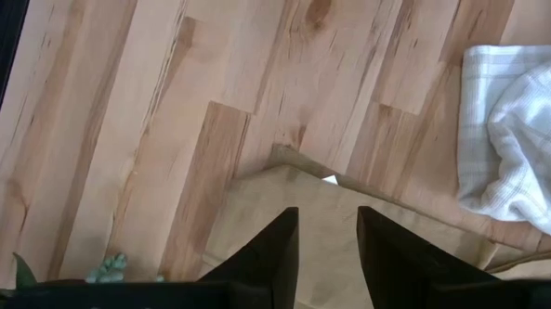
The white checked cloth located at (539, 139), left or right of the fingertips, and how much? Reply in plain English.

16.8 cm right.

With respect to the gripper, is the tan cloth located at (270, 199) located on the left or on the right? Reply in plain English.

left

Given the gripper's current pointing direction, how far ahead of the fingertips is the tan cloth located at (270, 199)? Reply in plain English.

Looks like 14.2 cm.

I want to know how far the white checked cloth located at (539, 139) is from the camera. Reply in plain English.

Looks like 22.6 cm.

